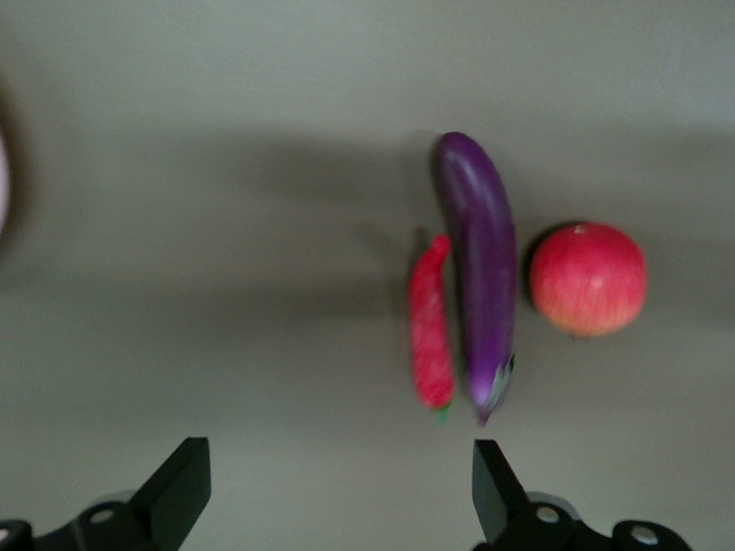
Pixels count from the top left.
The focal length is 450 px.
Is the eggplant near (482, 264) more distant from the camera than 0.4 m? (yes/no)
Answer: no
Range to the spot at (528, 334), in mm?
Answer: 380 mm
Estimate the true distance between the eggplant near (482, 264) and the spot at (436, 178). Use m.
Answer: 0.068 m
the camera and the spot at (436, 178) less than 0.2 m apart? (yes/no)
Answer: no
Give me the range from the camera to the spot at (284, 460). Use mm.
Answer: 392 mm
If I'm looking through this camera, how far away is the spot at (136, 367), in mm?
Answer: 334 mm
